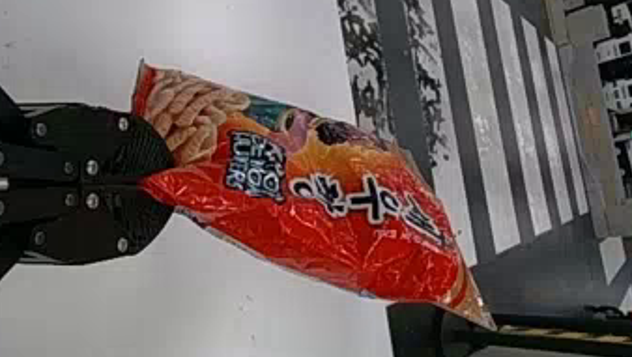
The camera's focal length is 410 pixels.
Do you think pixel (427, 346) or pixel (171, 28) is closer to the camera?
Measured from the camera, the closer of pixel (427, 346) and pixel (171, 28) is pixel (171, 28).
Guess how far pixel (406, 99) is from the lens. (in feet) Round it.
The camera sees pixel (406, 99) at a depth of 7 ft.
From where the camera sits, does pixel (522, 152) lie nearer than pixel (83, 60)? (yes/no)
No
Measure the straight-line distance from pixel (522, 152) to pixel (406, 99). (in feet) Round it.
The vector from pixel (522, 152) to pixel (406, 99) has a length of 6 ft.
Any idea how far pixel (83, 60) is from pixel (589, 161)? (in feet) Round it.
In the real scene, pixel (83, 60) and pixel (589, 161) are separated by 22 ft, point to point.
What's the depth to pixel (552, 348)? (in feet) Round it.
The camera is separated from pixel (552, 348) by 6 ft.
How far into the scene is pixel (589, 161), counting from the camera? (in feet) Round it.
Judging by eye, pixel (589, 161) is 18 ft from the camera.
